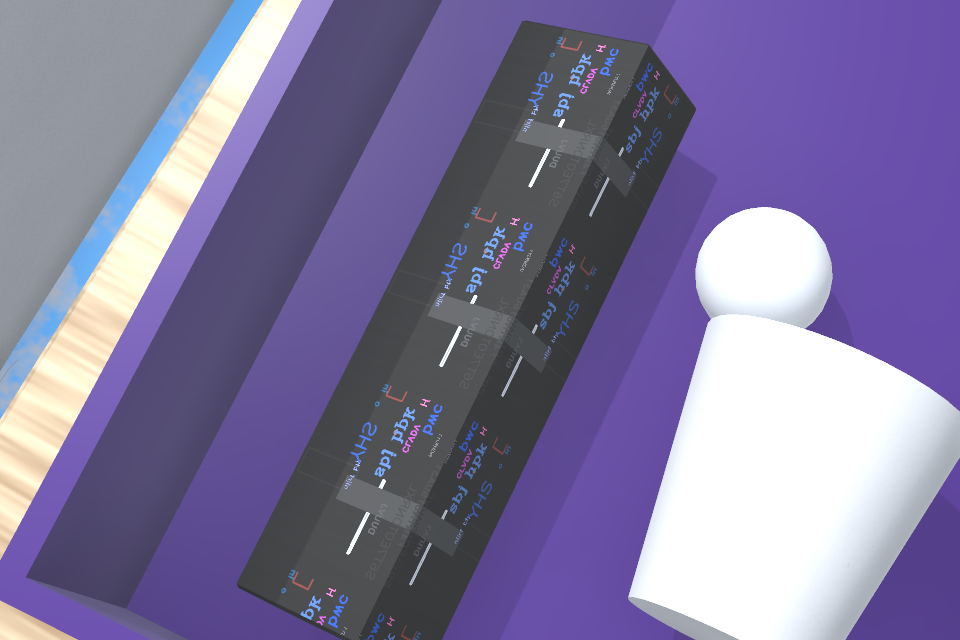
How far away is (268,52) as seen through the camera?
22.28 inches

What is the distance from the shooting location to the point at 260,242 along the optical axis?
1.578 feet

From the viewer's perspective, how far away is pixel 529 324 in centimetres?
49.4

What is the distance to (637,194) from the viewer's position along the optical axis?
20.47 inches

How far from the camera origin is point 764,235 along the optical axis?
0.51m

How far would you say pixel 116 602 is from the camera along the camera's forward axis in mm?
510

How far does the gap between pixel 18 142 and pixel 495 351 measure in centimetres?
70.7

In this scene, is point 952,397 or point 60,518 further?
point 952,397

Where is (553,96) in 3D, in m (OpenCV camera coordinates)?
(0.021, -0.064, 0.514)

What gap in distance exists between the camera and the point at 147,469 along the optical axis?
18.68 inches

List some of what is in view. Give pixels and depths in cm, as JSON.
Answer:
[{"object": "ball", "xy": [764, 268], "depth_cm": 50.6}]

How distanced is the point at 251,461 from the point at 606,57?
159 mm

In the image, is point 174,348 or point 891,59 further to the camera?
point 891,59

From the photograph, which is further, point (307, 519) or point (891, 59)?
point (891, 59)

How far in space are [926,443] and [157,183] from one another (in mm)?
247

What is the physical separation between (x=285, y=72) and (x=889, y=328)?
21.1 centimetres

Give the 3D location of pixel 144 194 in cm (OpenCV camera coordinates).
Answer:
(-10.5, -3.9, 55.7)

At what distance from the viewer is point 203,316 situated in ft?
1.50
